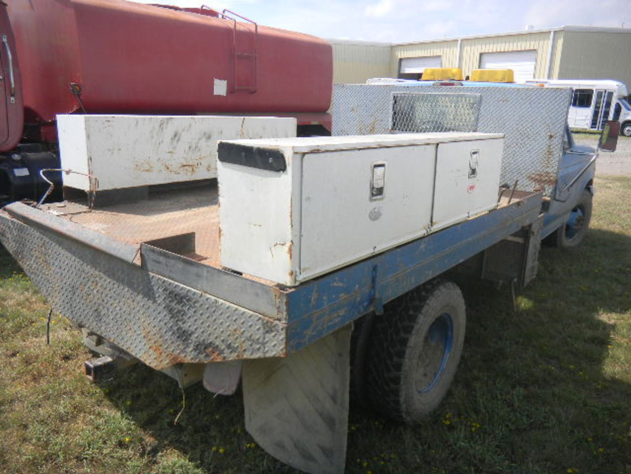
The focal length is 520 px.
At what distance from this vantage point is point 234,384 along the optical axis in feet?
7.39

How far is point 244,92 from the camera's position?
259 inches

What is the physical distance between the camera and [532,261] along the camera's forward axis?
4.49 meters

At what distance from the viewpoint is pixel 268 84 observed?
6.86 m

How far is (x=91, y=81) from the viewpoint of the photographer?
16.3 feet

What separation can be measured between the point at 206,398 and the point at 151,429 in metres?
0.38

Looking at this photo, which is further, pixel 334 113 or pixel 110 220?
pixel 334 113

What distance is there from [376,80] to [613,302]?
563 inches

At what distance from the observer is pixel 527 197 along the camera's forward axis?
3988 millimetres

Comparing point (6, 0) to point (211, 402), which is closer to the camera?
point (211, 402)

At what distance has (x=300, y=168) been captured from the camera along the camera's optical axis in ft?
6.21

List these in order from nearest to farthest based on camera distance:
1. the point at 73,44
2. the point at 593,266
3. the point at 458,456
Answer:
the point at 458,456 < the point at 73,44 < the point at 593,266

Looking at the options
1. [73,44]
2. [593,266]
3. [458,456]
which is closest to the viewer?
[458,456]

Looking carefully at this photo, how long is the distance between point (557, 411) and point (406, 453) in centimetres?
109

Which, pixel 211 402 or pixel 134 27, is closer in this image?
pixel 211 402

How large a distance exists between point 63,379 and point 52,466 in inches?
31.8

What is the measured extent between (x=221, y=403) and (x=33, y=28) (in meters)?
4.34

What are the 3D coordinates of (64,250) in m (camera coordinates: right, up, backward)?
(-1.30, -0.07, -2.70)

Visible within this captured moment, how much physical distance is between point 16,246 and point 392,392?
2324 mm

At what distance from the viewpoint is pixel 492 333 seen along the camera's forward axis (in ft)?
13.9

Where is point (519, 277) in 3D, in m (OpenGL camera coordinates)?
(1.74, -0.35, -4.46)

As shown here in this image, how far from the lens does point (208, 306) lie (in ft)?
6.88

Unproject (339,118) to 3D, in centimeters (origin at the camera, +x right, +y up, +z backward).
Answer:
(26, 125, -546)
